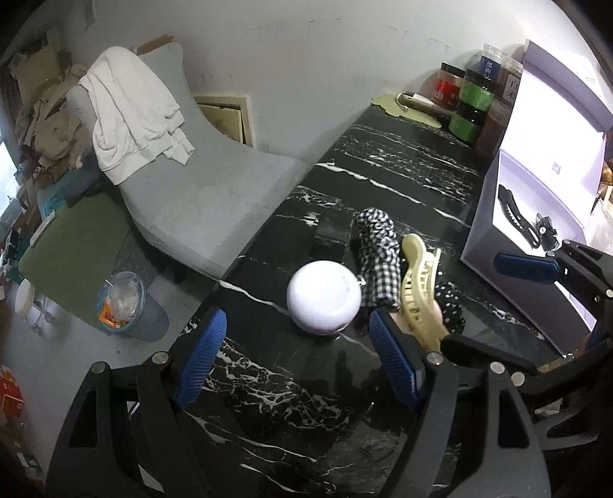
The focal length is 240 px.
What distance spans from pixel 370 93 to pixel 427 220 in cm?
47.6

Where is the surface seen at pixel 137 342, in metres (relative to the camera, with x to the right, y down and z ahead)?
(-0.725, 0.436, 0.813)

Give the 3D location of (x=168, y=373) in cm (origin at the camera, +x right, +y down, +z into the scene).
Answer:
(-4.6, 4.5, 6.5)

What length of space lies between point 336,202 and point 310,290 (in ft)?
0.42

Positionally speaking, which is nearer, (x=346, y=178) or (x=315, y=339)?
(x=315, y=339)

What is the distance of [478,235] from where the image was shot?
0.18m

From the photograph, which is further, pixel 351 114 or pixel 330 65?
pixel 351 114

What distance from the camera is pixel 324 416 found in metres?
0.13

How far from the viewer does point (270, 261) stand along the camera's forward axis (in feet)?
0.66

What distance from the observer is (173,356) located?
0.238ft

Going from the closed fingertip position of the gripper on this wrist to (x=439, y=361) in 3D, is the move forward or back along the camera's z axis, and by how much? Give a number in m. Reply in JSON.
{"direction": "back", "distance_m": 0.067}

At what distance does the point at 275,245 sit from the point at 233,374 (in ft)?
0.38

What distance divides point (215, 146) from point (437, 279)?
0.81 m

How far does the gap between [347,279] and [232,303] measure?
3.63 inches

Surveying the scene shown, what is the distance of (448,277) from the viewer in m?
0.19

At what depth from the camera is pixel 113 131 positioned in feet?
1.41

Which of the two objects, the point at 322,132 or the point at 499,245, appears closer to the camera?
the point at 499,245

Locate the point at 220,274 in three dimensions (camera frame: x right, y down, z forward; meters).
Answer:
(-0.188, 0.068, 0.540)

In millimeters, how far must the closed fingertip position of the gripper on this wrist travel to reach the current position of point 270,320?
51

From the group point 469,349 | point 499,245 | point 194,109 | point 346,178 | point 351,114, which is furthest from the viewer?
point 194,109

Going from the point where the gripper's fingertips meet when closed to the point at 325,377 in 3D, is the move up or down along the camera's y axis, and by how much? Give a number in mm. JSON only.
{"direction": "down", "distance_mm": 58}

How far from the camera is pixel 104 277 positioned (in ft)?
2.19

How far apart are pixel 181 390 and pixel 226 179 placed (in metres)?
0.71

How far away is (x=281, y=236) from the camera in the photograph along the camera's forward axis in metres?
0.22

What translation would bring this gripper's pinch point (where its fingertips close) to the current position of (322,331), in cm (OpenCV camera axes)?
(1.5, 1.9, 1.1)

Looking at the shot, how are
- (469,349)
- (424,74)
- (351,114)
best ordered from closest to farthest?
(469,349)
(424,74)
(351,114)

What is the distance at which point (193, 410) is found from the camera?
126mm
